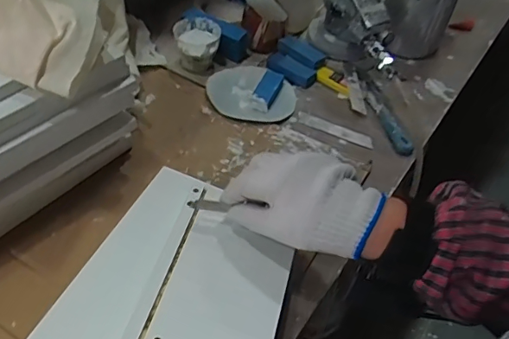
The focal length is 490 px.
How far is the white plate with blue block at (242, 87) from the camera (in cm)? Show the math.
Edge pixels: (205, 87), (296, 100)
Actual size ≈ 12.0 cm
Apparent size = √((296 − 205)² + (100 − 87)²) = 92 px
Depth = focal length × actual size / apparent size = 490 × 12.0 / 92 = 63.9 cm
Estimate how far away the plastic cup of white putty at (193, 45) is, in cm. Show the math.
Edge pixels: (197, 17), (197, 74)
Actual size ≈ 7.6 cm
Apparent size = 74 − 17 = 57 px
Depth = focal length × actual size / apparent size = 490 × 7.6 / 57 = 65.3 cm
